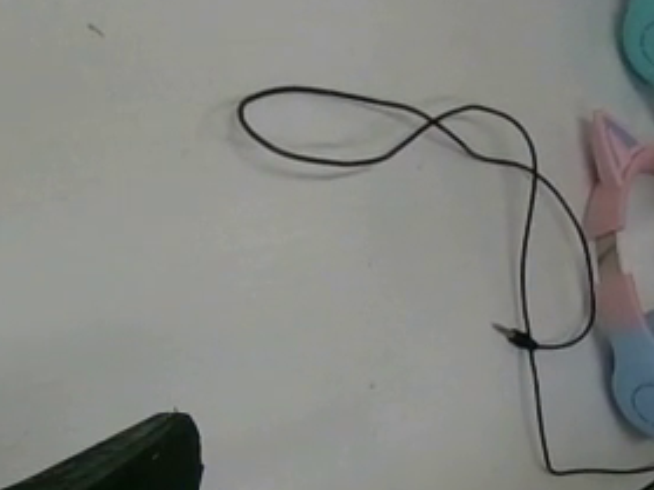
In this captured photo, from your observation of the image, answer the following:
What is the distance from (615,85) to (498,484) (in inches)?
11.55

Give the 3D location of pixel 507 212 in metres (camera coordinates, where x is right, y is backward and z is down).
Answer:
(0.105, -0.533, -0.019)

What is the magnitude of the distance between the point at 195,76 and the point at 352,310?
0.420 ft

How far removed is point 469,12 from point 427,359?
0.205 meters

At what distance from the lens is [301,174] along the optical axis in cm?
44.5

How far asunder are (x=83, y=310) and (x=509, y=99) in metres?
0.292

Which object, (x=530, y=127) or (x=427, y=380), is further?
(x=530, y=127)

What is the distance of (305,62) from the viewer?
1.501 feet

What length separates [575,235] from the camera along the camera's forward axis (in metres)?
0.571

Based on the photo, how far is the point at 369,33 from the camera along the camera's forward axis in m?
0.486

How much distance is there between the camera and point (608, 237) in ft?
1.849

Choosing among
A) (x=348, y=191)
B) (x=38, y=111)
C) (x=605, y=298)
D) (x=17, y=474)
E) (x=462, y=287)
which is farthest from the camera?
(x=605, y=298)

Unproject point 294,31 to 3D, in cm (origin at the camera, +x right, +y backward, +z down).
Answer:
(-1.4, -45.5, -10.0)

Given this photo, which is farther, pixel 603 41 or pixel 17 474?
pixel 603 41

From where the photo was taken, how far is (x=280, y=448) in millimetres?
413

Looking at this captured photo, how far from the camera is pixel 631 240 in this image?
612 millimetres

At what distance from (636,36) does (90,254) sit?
41.1cm

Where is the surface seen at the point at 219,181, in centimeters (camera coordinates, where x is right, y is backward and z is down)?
(-4.5, -41.7, -2.7)

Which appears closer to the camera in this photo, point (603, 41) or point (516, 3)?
point (516, 3)

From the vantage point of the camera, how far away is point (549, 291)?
0.548 m

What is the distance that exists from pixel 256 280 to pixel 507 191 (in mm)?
184

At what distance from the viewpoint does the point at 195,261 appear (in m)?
0.403

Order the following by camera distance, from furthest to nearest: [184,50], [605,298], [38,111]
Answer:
1. [605,298]
2. [184,50]
3. [38,111]
